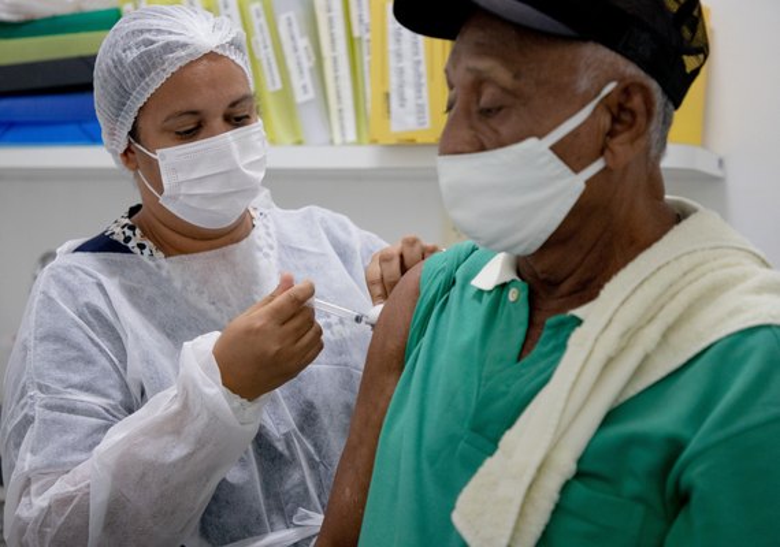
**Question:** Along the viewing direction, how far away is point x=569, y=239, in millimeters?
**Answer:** 1183 millimeters.

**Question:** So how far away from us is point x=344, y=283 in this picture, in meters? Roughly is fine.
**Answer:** 1.68 meters.

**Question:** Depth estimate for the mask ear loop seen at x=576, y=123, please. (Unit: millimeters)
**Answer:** 1131 millimeters.

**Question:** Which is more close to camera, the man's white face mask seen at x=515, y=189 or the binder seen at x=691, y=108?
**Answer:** The man's white face mask.

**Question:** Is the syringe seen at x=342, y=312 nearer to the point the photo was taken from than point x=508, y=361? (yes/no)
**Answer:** No.

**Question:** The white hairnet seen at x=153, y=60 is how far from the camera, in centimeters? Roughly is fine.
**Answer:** 156 centimeters.

